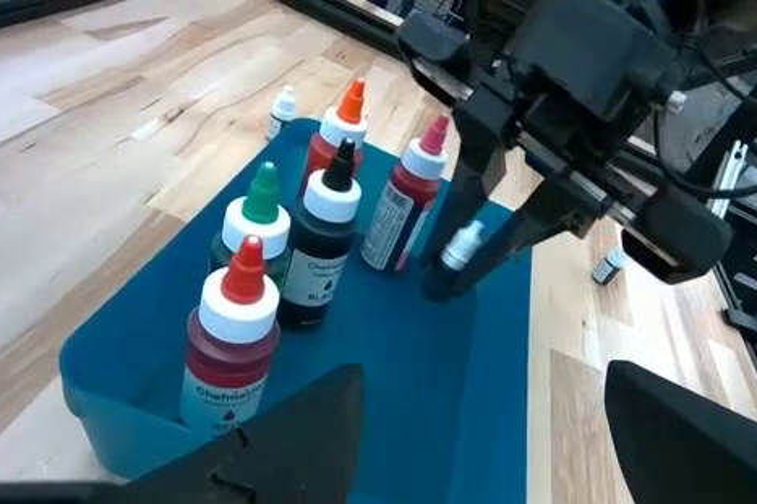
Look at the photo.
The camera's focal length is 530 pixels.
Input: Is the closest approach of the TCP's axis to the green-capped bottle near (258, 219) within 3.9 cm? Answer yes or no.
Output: No.
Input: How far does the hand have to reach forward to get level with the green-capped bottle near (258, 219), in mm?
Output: 122 mm.
